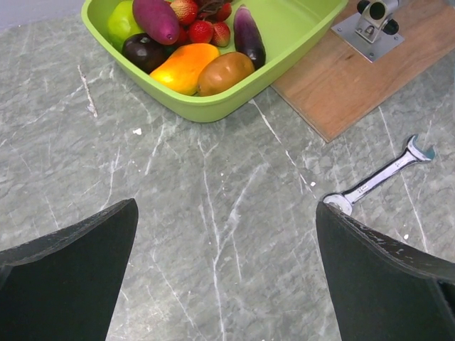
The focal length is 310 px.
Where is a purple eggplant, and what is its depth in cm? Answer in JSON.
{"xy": [247, 39], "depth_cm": 45.9}
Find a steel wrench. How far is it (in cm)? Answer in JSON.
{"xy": [414, 155], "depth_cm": 46.4}
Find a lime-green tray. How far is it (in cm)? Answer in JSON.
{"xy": [293, 20], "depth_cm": 54.3}
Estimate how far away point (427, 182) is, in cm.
45.1
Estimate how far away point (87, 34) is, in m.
0.505
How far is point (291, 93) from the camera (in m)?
0.479
